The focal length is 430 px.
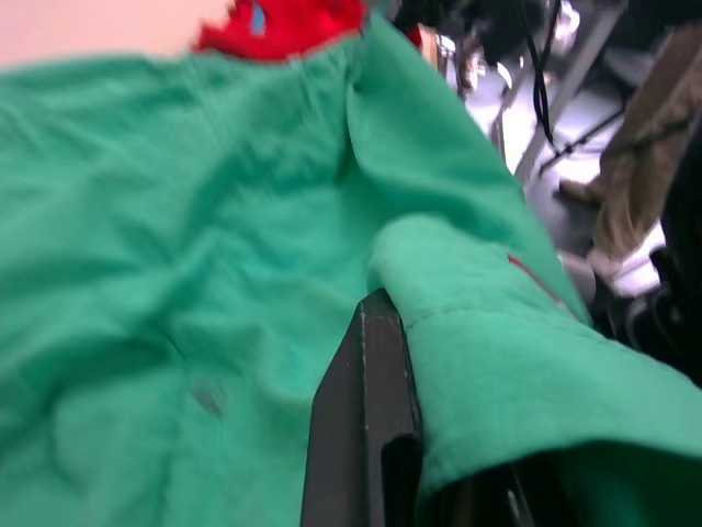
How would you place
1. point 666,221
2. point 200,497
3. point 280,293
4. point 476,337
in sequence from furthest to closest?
point 666,221, point 280,293, point 200,497, point 476,337

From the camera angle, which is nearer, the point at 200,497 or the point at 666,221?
the point at 200,497

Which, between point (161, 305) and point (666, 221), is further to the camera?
point (666, 221)

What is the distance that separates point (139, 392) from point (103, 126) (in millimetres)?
170

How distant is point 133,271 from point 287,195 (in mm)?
84

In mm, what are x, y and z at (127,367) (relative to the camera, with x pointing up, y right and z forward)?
(-39, -84, 160)

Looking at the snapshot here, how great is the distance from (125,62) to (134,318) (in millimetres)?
198

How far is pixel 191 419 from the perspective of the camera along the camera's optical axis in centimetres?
14.9

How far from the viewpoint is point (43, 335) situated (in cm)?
15.4

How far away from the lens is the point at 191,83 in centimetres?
27.5

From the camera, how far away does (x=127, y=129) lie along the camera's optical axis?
247 millimetres

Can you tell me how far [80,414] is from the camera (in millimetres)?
149

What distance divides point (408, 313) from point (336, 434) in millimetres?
23

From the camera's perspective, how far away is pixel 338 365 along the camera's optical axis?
2.68 inches

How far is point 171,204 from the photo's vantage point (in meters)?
0.198

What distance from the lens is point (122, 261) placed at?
6.99 inches

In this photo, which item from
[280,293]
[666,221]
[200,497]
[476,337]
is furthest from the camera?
[666,221]

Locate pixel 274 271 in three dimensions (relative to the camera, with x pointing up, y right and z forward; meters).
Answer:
(-0.004, -0.035, 0.198)

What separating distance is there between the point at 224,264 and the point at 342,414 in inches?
5.83

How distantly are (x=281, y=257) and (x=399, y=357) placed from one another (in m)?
0.144

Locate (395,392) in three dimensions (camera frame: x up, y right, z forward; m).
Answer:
(-0.018, 0.006, 0.061)

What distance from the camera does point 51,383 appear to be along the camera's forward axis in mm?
151
